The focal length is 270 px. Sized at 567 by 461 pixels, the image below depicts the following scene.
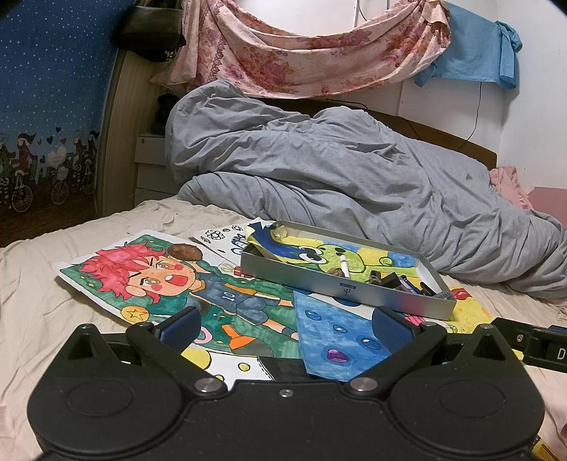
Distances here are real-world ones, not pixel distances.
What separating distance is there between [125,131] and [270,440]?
1331 mm

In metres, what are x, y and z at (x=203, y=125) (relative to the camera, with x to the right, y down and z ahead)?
(-0.284, -0.409, 0.809)

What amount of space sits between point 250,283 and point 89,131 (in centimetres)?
98.2

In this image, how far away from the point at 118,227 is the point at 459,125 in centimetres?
166.2

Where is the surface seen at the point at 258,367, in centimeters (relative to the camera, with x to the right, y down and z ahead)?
(-2.7, 11.2, 22.5)

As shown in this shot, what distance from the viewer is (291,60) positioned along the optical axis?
1.047 m

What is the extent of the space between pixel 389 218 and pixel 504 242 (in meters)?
0.317

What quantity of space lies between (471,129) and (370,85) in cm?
67.8

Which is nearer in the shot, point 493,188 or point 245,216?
point 245,216

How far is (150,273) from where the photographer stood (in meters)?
0.336

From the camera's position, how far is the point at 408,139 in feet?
3.164

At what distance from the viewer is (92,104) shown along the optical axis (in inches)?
28.67

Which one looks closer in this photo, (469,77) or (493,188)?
(493,188)

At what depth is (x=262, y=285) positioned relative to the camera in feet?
1.279

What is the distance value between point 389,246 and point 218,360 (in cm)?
48.9

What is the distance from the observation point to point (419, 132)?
4.037 feet

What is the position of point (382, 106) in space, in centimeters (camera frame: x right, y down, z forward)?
(53.9, -78.4, 128.8)

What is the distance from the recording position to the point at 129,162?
3.537 feet

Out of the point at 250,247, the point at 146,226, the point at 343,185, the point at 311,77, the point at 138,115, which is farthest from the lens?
the point at 311,77

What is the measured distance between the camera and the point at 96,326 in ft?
0.693

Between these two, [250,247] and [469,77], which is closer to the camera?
[250,247]

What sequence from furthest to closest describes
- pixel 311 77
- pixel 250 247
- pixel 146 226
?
1. pixel 311 77
2. pixel 146 226
3. pixel 250 247

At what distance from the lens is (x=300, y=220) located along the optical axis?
0.655 m
